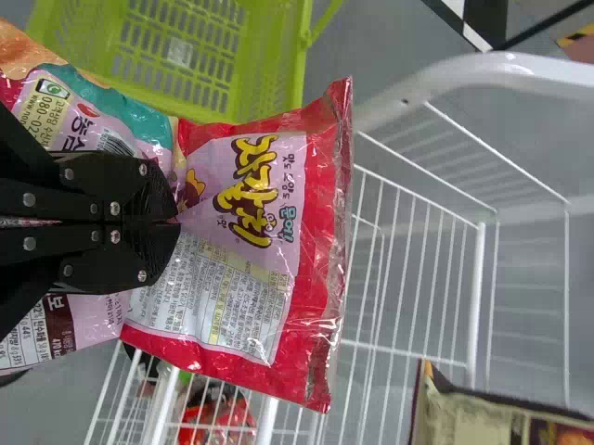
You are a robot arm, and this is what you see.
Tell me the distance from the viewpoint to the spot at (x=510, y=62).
~23.1 centimetres
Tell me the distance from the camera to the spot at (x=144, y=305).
~16.9 centimetres
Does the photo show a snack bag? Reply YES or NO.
YES
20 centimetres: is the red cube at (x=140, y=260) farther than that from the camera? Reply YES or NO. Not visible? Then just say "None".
None
